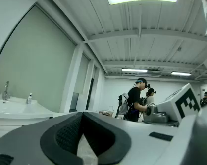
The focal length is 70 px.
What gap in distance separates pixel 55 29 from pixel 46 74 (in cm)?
102.9

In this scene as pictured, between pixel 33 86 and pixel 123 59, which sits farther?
pixel 123 59

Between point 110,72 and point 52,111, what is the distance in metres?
3.837

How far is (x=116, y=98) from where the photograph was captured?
4262 millimetres

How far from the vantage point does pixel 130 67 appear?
3501mm

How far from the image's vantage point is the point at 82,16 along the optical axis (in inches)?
52.79

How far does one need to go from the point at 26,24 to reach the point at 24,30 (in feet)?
0.410

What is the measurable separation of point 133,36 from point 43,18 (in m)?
2.021

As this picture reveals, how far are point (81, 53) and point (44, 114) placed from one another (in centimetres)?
186.8

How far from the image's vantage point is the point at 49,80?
1.205 m

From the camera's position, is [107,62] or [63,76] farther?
[107,62]

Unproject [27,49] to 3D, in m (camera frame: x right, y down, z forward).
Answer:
(-1.137, -0.528, 0.698)

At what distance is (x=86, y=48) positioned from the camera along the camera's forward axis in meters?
2.221

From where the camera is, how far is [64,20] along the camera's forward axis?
1.180 meters

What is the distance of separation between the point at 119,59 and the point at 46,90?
303.2cm

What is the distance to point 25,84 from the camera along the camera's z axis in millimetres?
748

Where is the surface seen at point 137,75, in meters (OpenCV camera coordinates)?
(1.837, -0.368, 4.063)

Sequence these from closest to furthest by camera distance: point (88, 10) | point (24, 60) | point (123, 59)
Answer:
1. point (24, 60)
2. point (88, 10)
3. point (123, 59)

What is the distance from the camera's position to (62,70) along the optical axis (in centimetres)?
152.5

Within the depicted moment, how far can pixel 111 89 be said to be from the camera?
4401 millimetres

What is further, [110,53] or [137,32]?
[110,53]

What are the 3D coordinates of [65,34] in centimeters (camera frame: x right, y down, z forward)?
(-87.4, -121.4, 146.7)

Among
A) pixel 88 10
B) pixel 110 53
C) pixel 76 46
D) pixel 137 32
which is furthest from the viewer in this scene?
pixel 110 53
